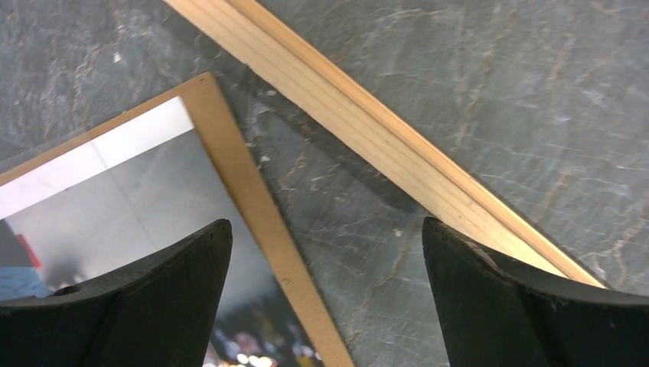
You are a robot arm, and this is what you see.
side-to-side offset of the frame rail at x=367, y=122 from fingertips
right 19 millimetres

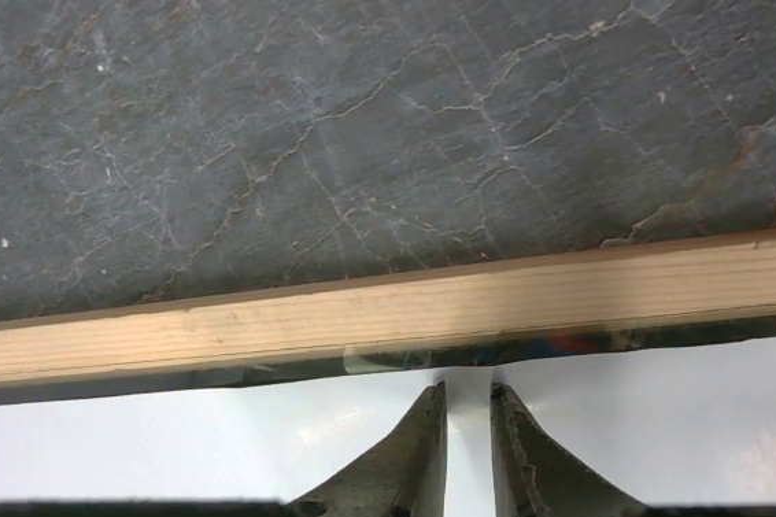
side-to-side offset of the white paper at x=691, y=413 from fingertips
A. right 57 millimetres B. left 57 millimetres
A.

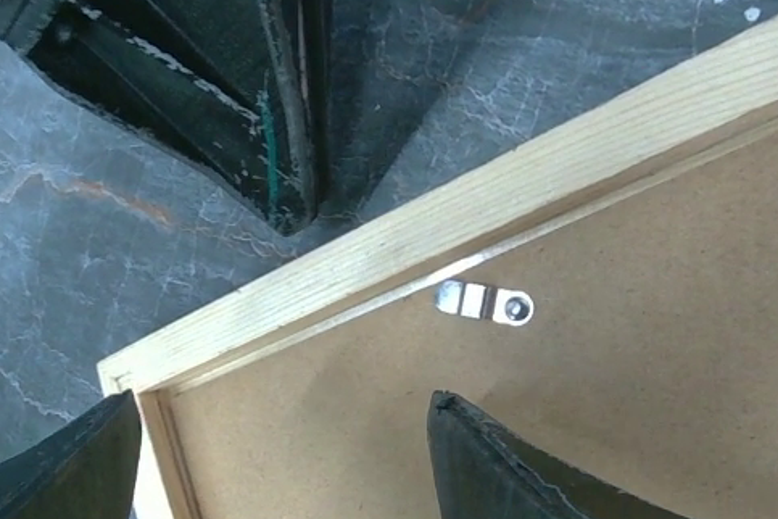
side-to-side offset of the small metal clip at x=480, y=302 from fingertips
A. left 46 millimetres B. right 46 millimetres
B.

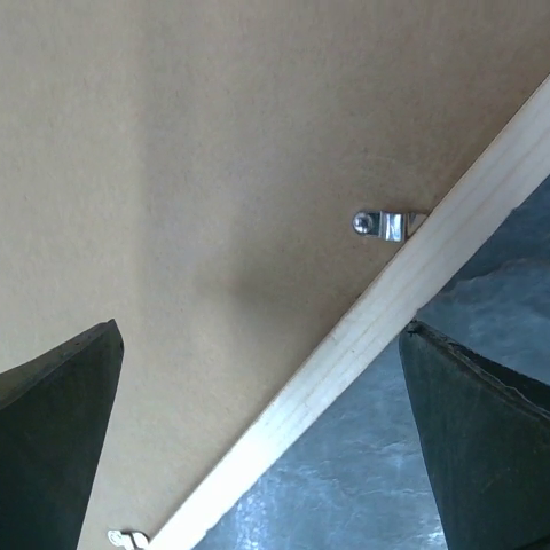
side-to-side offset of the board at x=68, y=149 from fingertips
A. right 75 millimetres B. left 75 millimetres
B.

